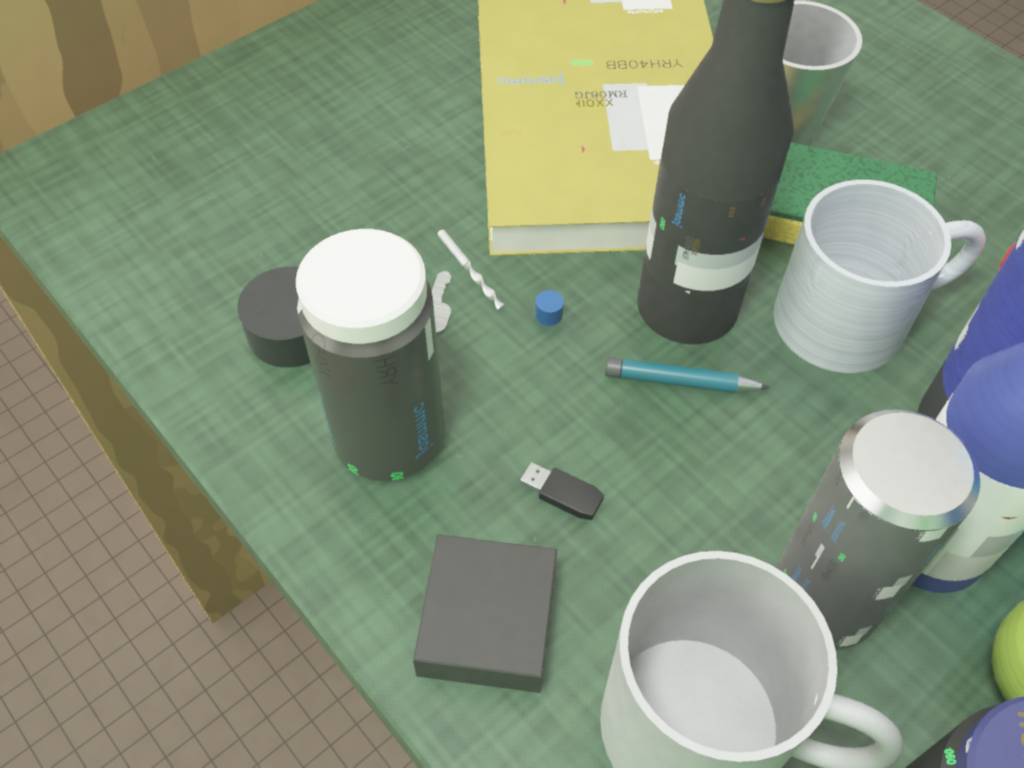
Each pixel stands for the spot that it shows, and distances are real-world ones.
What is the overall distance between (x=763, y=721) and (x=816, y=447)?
155 millimetres

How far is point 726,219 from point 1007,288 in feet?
0.427

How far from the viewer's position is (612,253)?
2.058ft

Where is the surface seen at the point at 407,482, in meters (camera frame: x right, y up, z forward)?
(-0.055, -0.051, 0.537)

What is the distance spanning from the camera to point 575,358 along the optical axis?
0.582 meters

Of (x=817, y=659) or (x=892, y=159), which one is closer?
(x=817, y=659)

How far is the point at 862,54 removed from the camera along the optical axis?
736 millimetres

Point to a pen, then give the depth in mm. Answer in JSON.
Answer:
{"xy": [679, 376], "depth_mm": 564}

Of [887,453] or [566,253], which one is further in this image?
[566,253]

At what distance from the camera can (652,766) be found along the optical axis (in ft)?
1.334

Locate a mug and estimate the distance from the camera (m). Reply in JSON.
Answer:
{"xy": [730, 674], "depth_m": 0.476}

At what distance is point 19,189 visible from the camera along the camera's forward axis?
655 mm

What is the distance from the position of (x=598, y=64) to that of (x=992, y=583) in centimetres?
40.3

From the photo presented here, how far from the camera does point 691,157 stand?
48.1 cm

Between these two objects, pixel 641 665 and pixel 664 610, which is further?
pixel 641 665

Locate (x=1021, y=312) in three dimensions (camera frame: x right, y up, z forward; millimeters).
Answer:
(223, 31, 450)

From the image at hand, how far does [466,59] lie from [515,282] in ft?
0.685

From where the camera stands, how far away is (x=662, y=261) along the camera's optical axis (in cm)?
54.7

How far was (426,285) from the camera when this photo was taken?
461mm
